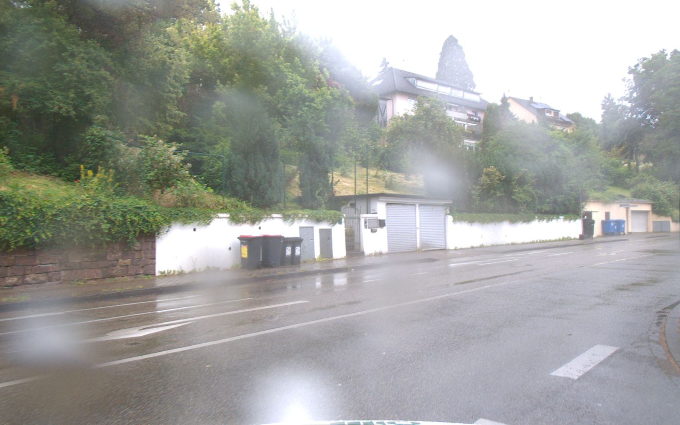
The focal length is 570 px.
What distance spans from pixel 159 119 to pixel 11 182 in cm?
1299

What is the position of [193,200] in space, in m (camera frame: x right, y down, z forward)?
(-4.68, -0.24, 17.59)

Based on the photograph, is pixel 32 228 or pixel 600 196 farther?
pixel 600 196

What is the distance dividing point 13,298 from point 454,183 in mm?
22269

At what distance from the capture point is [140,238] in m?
15.7

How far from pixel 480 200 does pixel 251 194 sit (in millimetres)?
15768

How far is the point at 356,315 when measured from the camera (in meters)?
8.51

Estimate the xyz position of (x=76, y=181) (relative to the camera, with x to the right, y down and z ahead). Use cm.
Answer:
(-884, -86, 1880)

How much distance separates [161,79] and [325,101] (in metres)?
8.32

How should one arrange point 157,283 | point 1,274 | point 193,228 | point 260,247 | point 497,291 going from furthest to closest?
point 260,247 → point 193,228 → point 157,283 → point 1,274 → point 497,291

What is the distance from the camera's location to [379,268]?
80.4ft

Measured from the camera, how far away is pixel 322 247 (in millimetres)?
21702

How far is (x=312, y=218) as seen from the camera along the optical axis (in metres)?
21.4

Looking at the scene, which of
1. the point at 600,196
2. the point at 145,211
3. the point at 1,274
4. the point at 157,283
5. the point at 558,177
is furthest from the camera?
the point at 600,196

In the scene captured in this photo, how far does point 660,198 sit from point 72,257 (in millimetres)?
61023

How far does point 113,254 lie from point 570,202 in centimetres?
3422

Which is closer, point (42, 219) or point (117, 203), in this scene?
point (42, 219)

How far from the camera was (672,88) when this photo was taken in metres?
73.5

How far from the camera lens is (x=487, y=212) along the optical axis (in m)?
31.8

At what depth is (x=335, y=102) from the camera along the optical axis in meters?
24.2

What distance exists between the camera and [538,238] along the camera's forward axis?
123 feet

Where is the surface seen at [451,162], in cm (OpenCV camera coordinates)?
(557, -236, 3014)

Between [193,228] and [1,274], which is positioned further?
[193,228]
